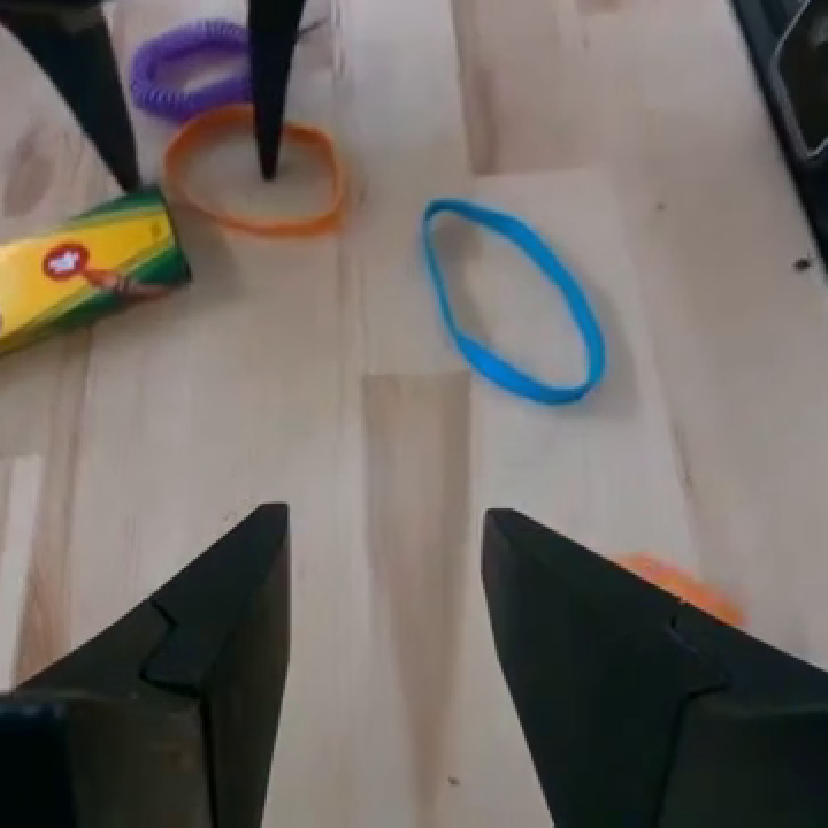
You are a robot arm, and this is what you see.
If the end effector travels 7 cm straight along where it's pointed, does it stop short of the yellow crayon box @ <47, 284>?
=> yep
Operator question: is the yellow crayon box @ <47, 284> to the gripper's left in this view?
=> yep
